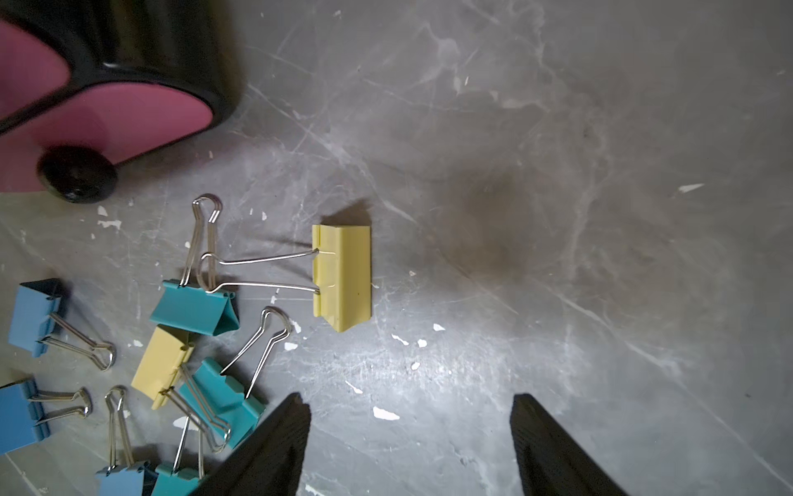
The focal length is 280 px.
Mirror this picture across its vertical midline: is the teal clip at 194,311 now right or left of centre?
Right
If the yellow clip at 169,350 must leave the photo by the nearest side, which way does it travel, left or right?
Left
